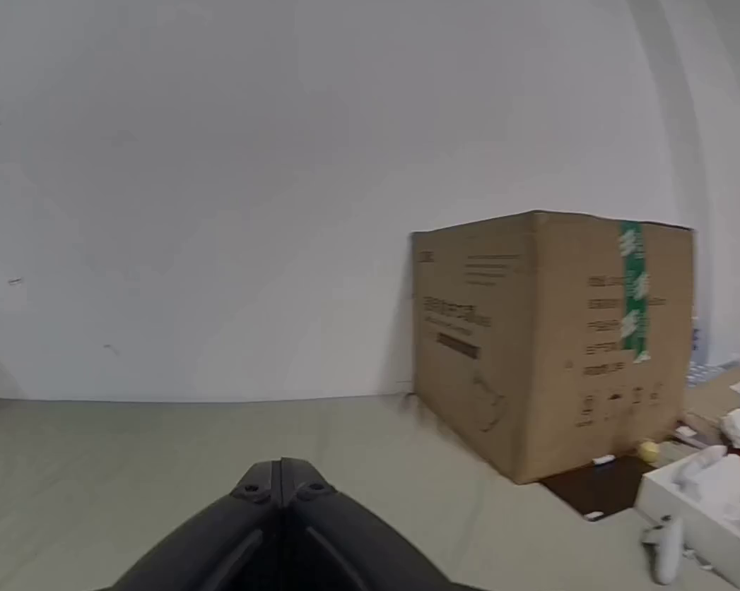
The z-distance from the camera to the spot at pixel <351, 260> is 1.19 meters.
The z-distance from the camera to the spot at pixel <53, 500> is 0.48 meters.
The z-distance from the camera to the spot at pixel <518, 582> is 0.43 meters.
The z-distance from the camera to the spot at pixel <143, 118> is 0.98 meters.
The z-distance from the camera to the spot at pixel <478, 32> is 1.26 meters.
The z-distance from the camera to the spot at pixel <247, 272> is 1.10 meters.
